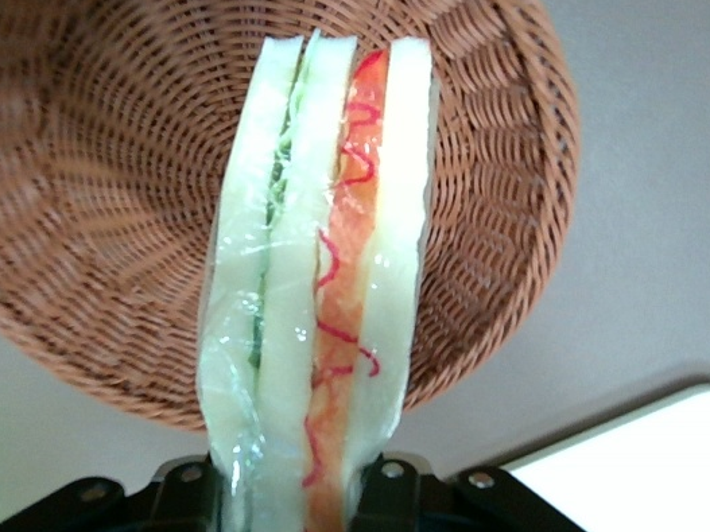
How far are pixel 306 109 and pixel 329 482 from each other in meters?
0.091

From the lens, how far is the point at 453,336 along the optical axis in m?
0.290

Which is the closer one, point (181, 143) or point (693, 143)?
point (181, 143)

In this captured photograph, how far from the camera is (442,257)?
0.987ft

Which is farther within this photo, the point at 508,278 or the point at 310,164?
the point at 508,278

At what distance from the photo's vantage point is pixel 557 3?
9.66 inches

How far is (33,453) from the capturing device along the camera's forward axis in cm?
39.2

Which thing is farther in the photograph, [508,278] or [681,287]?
[681,287]

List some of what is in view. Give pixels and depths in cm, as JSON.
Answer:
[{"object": "sandwich", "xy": [314, 270], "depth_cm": 12.5}]

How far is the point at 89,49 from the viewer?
0.777 ft

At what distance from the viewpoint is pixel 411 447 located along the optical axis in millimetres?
412

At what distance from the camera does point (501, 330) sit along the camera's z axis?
27.4 cm

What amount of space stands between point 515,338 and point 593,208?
103 millimetres

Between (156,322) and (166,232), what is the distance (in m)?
0.060

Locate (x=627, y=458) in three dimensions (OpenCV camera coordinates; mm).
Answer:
(226, 160, 429)

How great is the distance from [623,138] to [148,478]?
1.355 feet

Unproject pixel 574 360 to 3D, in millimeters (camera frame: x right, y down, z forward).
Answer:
(157, 68, 371)

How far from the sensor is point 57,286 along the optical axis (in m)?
0.279
